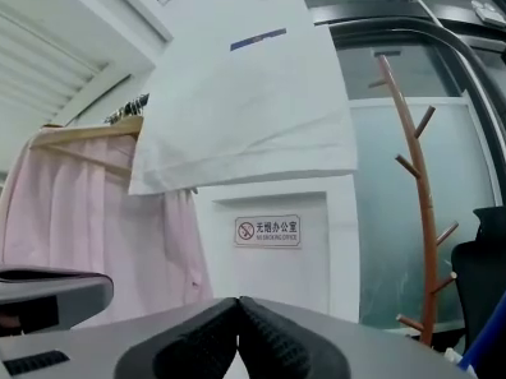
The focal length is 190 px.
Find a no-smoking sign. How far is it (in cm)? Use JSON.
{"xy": [265, 231], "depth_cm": 69.6}
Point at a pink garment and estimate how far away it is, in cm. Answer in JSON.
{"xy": [68, 217], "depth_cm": 26.8}
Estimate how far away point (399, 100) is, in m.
0.430
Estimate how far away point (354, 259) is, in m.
0.546
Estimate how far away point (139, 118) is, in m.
0.429
